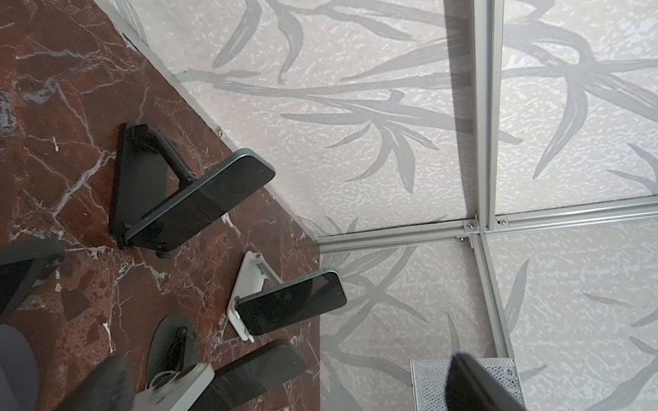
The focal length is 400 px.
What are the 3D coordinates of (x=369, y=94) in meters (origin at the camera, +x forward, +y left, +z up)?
(0.588, -0.057, 0.157)

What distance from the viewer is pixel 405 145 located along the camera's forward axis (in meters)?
0.71

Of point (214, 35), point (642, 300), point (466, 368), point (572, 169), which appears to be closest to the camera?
point (466, 368)

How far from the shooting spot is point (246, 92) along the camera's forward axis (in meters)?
0.57

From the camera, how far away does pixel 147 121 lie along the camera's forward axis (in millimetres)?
436

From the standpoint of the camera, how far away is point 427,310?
0.94m

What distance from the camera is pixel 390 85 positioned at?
1.879 feet

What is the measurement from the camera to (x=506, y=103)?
24.24 inches

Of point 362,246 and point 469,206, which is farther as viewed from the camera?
point 362,246

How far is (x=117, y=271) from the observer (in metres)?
0.38

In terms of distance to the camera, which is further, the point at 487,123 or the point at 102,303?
the point at 487,123

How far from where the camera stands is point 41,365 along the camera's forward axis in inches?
11.88

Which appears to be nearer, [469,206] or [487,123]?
[487,123]

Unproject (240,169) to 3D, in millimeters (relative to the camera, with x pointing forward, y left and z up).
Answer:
(360, 83, 32)

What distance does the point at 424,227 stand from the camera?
0.98 m

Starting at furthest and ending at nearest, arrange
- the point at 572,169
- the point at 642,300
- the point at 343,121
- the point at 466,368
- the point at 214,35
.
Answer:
the point at 642,300 → the point at 572,169 → the point at 343,121 → the point at 214,35 → the point at 466,368

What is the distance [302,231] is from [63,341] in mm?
598

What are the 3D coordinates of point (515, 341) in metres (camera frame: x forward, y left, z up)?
(0.871, -0.359, -0.241)

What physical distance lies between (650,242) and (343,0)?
0.79 meters

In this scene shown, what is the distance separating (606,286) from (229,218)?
0.74 metres

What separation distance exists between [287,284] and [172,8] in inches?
14.16

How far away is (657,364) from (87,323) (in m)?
0.91

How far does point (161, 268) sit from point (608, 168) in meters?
0.78
